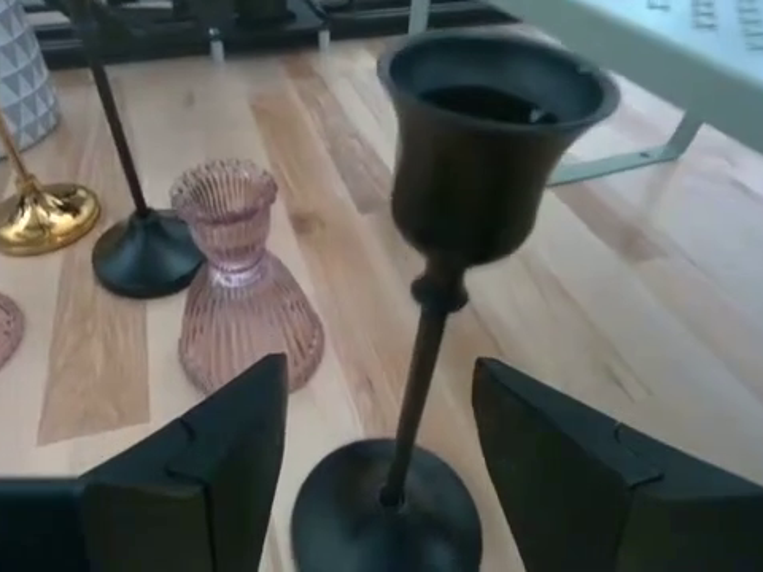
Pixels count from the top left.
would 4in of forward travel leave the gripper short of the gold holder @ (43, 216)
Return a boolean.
True
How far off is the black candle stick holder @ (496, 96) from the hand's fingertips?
59mm.
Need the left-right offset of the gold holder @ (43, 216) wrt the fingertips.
Left 182mm.
